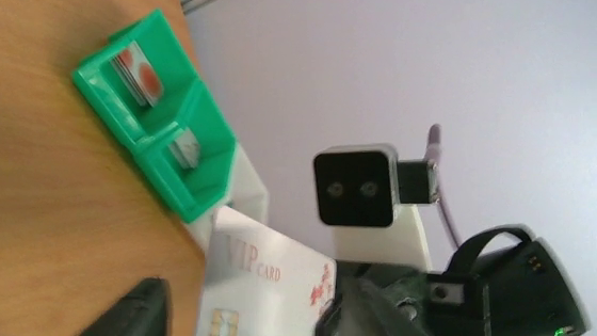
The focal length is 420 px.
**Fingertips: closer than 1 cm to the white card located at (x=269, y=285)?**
No

